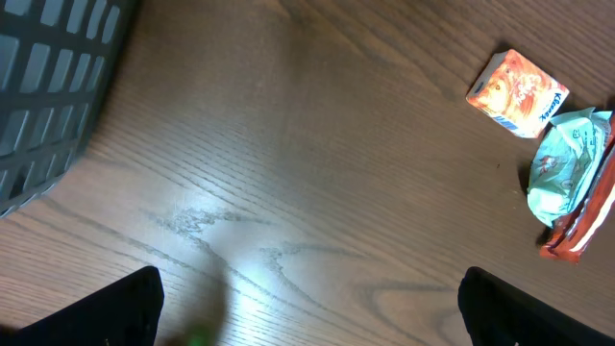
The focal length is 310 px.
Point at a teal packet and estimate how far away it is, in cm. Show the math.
Location: (573, 145)
Opposite edges: (540, 220), (590, 108)
Apparent size = √((590 - 540)² + (220 - 108)²) = 123 px
Actual size ≈ 12.2 cm
Distance from the camera = focal length × actual size / apparent size = 310 × 12.2 / 123 = 30.7 cm
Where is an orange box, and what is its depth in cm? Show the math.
Location: (517, 94)
Opposite edges: (484, 71), (550, 116)
Apparent size = √((550 - 484)² + (116 - 71)²) = 80 px
Actual size ≈ 7.4 cm
Distance from the camera = focal length × actual size / apparent size = 310 × 7.4 / 80 = 28.7 cm
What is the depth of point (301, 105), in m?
0.288
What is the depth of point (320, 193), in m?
0.310
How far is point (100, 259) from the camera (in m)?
0.298
